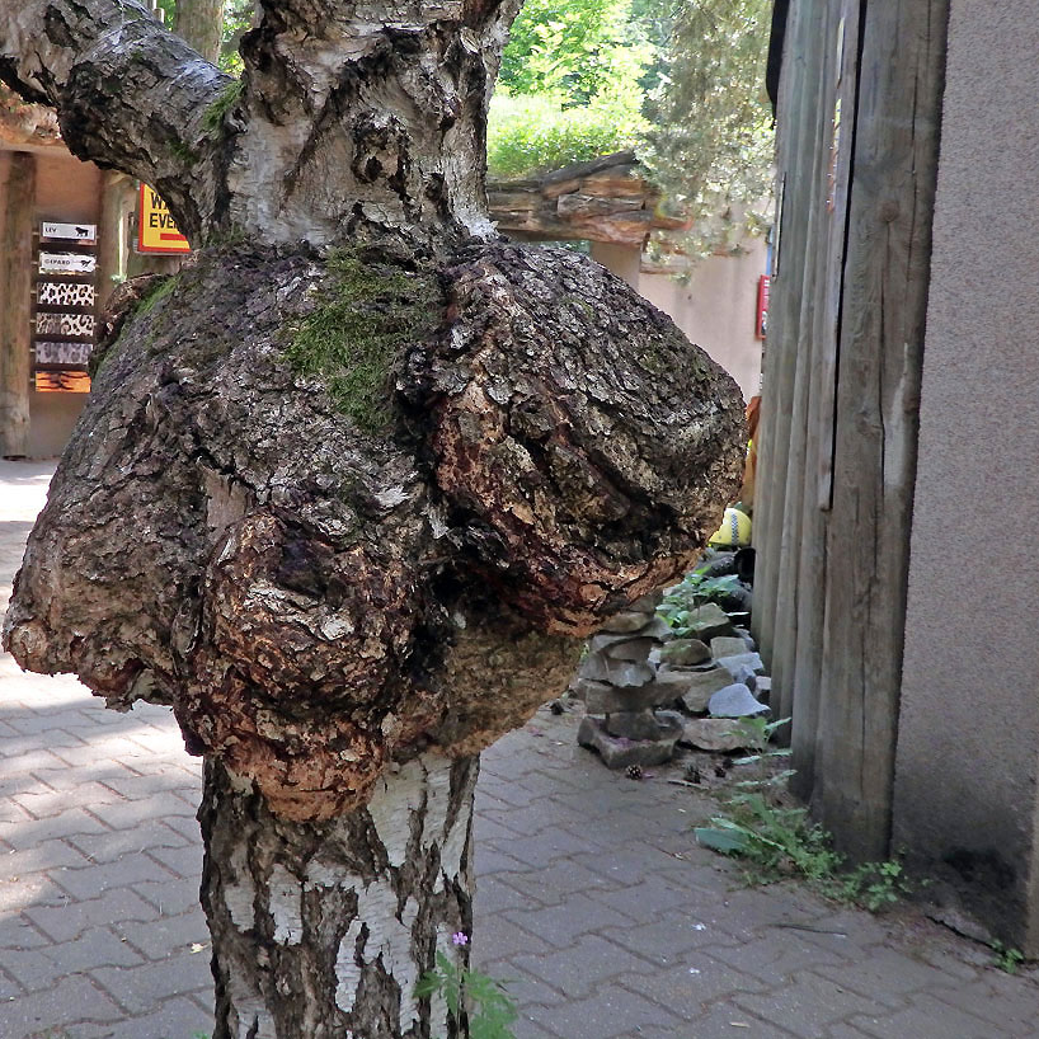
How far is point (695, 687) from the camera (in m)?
5.54
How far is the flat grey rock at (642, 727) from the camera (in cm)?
502.7
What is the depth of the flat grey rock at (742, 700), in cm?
534.0
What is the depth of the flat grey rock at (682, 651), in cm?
570.7
